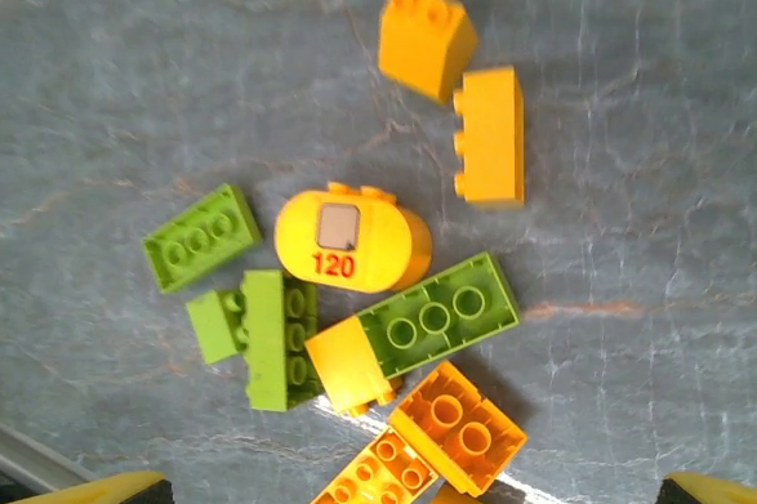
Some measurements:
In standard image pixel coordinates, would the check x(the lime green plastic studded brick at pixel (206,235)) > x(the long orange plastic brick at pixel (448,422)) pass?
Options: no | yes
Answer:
no
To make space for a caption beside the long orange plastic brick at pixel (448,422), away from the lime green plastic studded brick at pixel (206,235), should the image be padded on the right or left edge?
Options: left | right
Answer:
right
